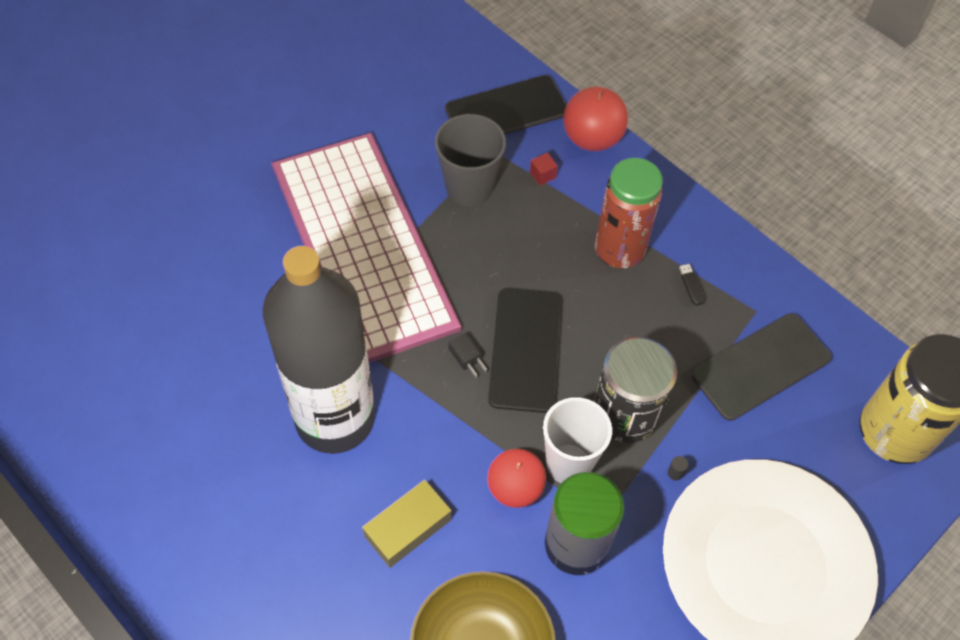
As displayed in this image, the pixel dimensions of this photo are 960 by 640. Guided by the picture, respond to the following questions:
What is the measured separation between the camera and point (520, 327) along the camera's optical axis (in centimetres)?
124.5

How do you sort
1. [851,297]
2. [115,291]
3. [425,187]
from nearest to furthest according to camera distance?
[115,291], [425,187], [851,297]

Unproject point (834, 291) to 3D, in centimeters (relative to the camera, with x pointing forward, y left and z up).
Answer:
(129.0, -41.7, 3.4)

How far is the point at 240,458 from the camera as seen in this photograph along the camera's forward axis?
116.8 cm

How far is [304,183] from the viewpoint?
1332 millimetres

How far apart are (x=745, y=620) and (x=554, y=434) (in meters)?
0.26

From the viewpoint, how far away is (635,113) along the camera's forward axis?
232.4 centimetres

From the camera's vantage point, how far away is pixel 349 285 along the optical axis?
0.99 meters

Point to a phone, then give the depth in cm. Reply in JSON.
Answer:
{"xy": [514, 104], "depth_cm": 141.1}

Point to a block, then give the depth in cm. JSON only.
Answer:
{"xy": [407, 523], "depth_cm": 110.5}

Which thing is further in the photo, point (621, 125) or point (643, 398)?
point (621, 125)

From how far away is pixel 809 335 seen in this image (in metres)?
1.25

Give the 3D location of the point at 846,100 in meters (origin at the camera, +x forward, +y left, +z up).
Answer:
(2.356, -0.787, 0.471)

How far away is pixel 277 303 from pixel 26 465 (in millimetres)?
398

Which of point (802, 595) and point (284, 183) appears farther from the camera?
point (284, 183)

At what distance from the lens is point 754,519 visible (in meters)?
1.14

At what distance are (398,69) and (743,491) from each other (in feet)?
2.31

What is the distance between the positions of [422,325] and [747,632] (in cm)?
47.1

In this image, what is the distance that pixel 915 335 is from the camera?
2069 mm
